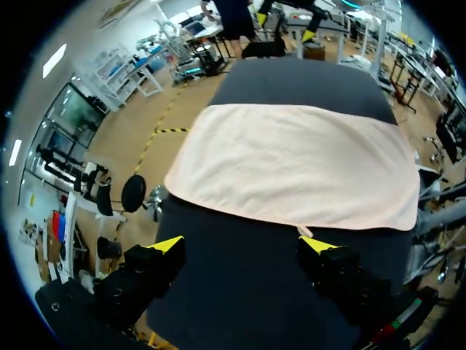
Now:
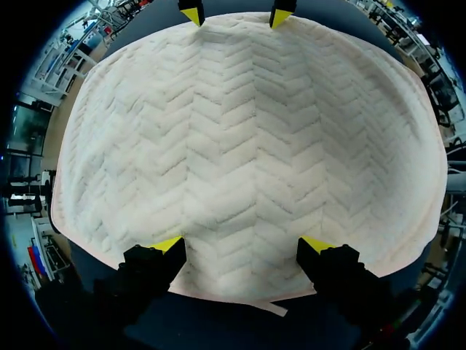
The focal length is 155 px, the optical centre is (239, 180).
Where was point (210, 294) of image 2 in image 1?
[282, 219]
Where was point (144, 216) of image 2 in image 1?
[262, 185]
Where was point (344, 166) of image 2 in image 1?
[333, 177]
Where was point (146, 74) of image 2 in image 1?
[262, 132]
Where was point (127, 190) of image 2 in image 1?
[254, 176]
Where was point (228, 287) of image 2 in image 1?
[290, 215]
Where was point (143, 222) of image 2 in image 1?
[260, 188]
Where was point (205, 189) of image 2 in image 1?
[288, 179]
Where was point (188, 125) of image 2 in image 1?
[283, 158]
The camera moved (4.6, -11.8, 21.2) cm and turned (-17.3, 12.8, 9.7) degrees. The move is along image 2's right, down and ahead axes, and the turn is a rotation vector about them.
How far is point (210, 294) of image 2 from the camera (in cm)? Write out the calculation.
Same point in image 1: (282, 219)
Lens distortion: too large to triangulate
Depth ≈ 10.1 cm
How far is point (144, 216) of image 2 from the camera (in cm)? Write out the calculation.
Same point in image 1: (262, 185)
Lens distortion: too large to triangulate
Depth ≈ 10.6 cm
